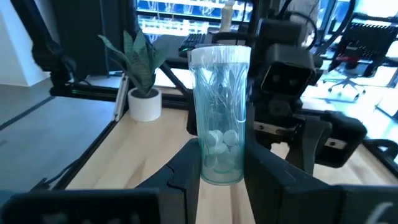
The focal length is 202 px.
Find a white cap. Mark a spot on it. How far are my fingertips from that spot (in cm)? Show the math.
Where the fingertips would meet: at (222, 146), depth ≈ 10.9 cm
White cap: at (220, 55), depth ≈ 8.6 cm
Ahead = object depth − fingertip depth = 8.6 − 10.9 = -2.3 cm
Right of the fingertips ≈ -0.3 cm
Down from the fingertips ≈ -4.2 cm
Total distance = √(ahead² + right² + down²) = √((-2.3)² + (-0.3)² + (-4.2)²) = 4.8 cm
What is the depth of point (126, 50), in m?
0.540
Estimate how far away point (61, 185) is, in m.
0.376
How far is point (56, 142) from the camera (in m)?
1.686
